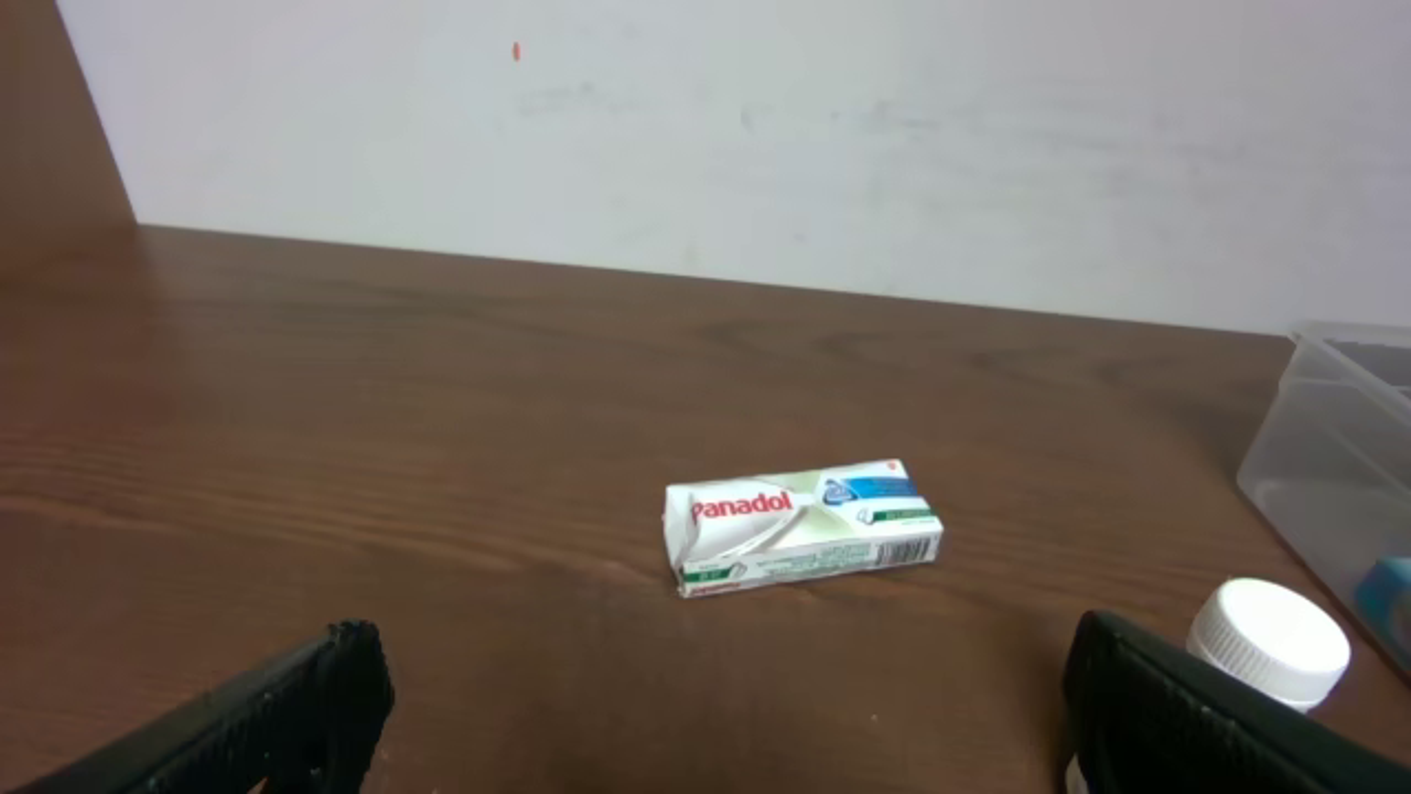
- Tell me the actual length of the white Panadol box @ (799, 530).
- 12.5 cm
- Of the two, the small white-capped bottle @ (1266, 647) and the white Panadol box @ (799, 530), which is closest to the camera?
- the small white-capped bottle
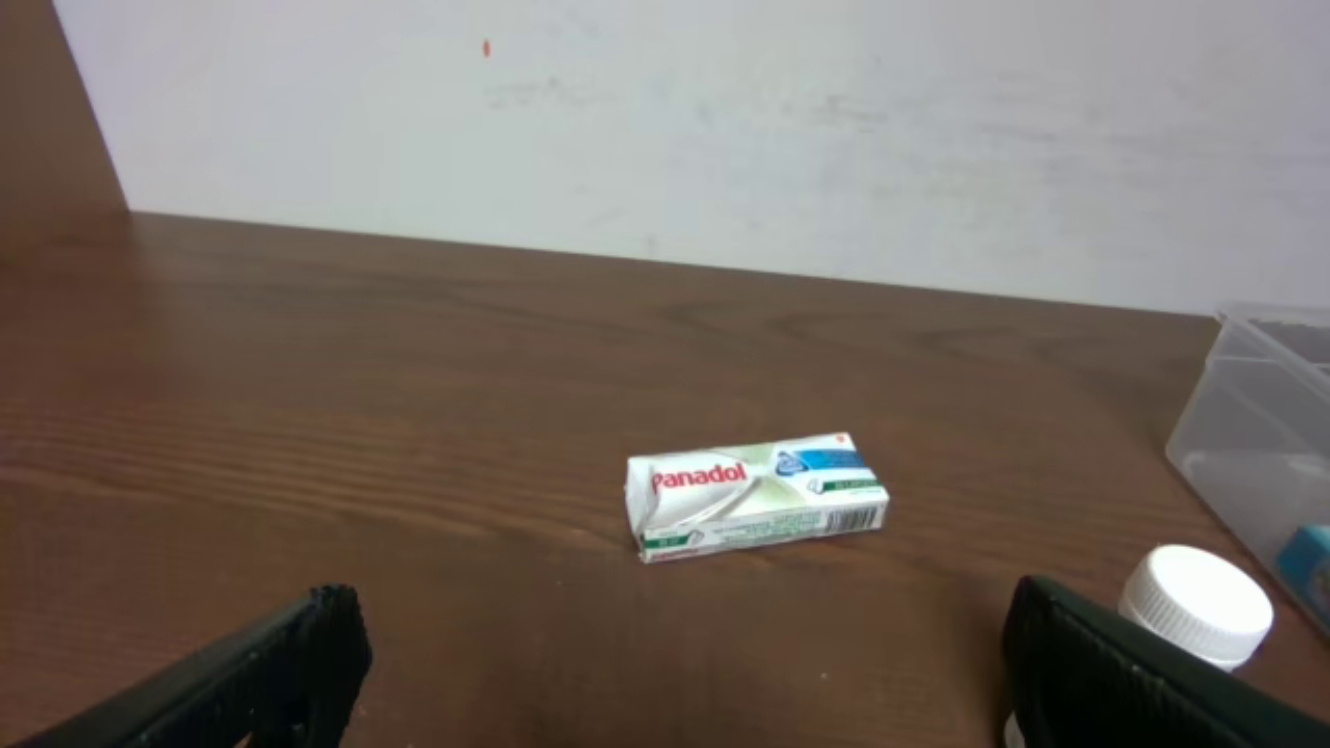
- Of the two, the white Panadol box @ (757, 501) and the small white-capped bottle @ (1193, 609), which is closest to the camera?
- the small white-capped bottle
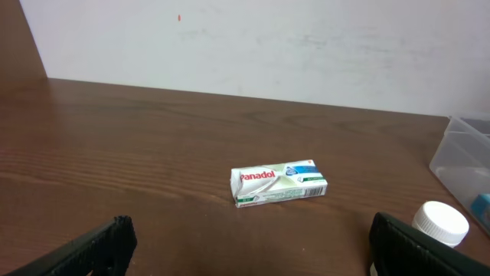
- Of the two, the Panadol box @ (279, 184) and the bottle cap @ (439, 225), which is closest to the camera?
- the bottle cap
